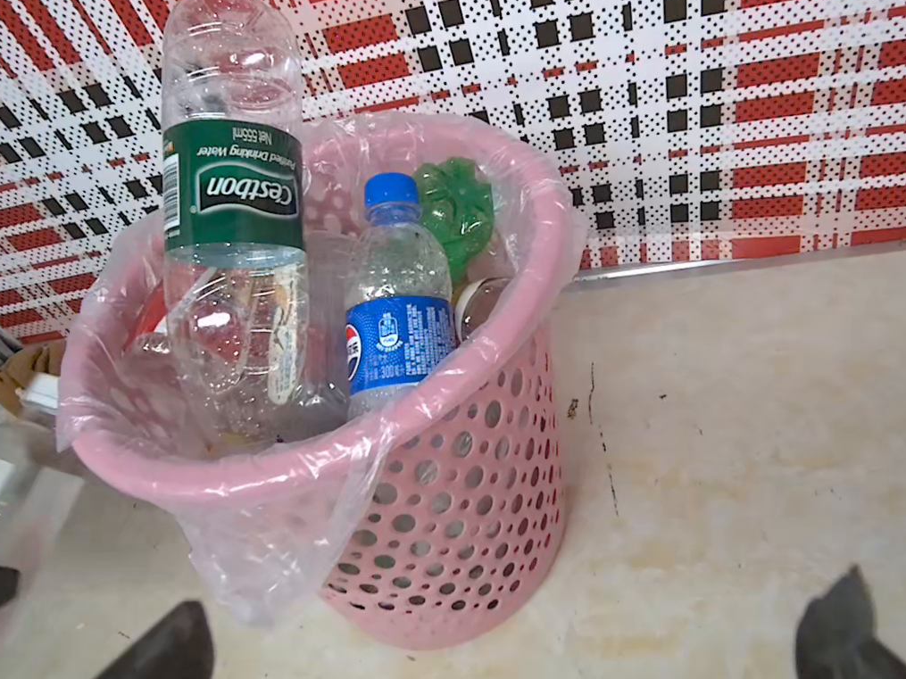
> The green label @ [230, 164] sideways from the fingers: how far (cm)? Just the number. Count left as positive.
+12.8
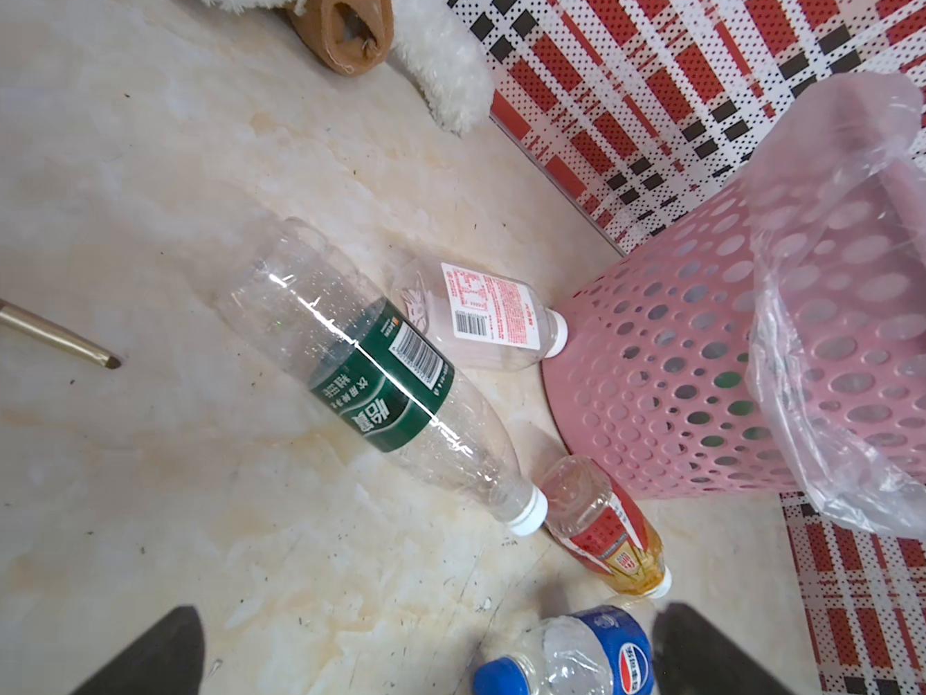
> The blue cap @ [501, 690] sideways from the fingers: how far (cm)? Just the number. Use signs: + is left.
-4.0
